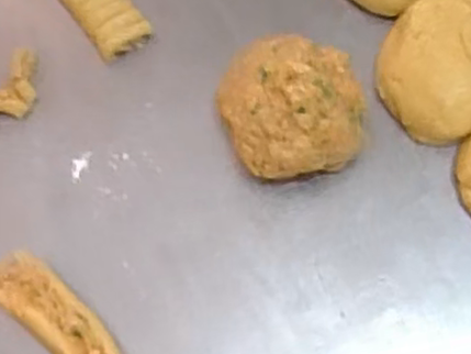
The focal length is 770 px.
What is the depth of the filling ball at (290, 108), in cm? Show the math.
Opposite edges: (215, 107), (365, 107)
Actual size ~ 12.2 cm
Size in the image = 365 - 215 = 150 px
Depth = focal length * actual size / size in the image = 770 * 12.2 / 150 = 62.6 cm
